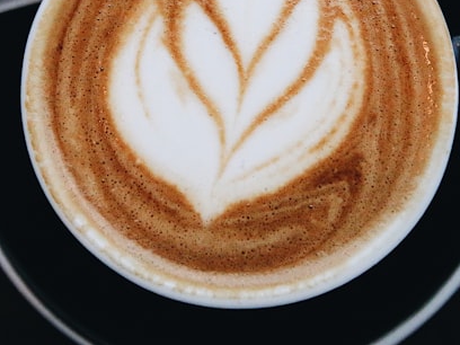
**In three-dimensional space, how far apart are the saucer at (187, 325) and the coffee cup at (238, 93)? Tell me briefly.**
Around 7.0 cm, point to point.

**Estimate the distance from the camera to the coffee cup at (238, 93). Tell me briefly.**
Close to 22.7 cm.

